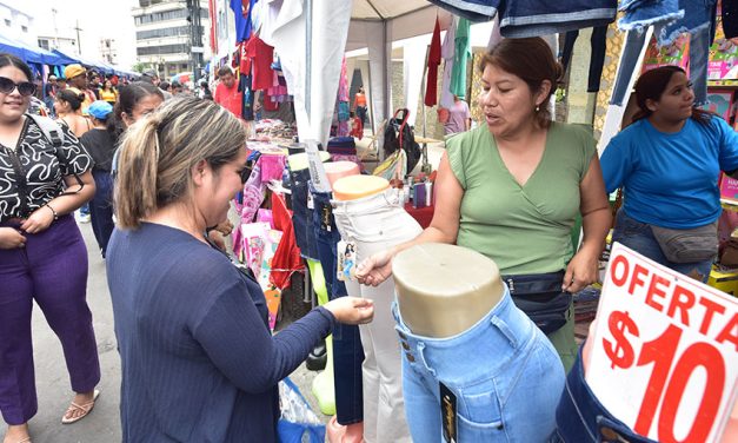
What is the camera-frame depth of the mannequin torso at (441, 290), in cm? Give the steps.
Opposite edges: (394, 286), (504, 286)
Real span across the line of sight ≈ 20.6 cm
Span in pixels = 504 - 394 = 110 px
Focal length ≈ 440 px
Depth = focal length * real span / span in pixels = 440 * 20.6 / 110 = 82.4 cm
